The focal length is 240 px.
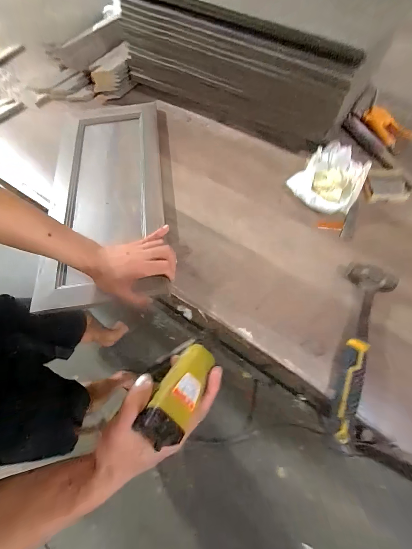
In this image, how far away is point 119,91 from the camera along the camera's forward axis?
26.31 inches

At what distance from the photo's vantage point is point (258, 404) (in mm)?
1076

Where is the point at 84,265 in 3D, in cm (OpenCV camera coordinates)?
(-18.9, -1.4, 36.6)

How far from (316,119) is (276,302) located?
0.37 m

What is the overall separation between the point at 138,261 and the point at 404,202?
0.52 meters

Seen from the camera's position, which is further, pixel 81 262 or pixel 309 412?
pixel 309 412

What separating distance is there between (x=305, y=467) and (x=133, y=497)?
75.5 centimetres

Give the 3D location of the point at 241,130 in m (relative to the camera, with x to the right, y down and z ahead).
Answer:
(0.089, -0.366, 0.596)

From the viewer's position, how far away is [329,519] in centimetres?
92.2

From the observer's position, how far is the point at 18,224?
0.32 m

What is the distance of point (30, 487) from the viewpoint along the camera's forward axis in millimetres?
251

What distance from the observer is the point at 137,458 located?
0.24 m

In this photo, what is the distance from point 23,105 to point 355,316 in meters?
0.96

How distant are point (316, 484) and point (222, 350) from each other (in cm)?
64.9

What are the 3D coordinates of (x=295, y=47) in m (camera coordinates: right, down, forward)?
(0.144, -0.366, 0.378)

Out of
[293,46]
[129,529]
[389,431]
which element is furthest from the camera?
[129,529]

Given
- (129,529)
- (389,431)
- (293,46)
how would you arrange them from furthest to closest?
(129,529)
(293,46)
(389,431)

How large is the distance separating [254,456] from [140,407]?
1142 mm

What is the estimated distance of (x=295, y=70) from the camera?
411 mm

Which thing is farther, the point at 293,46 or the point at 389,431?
the point at 293,46

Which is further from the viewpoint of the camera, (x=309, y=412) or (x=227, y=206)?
(x=309, y=412)

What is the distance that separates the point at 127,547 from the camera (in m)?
0.91

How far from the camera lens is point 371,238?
1.436ft
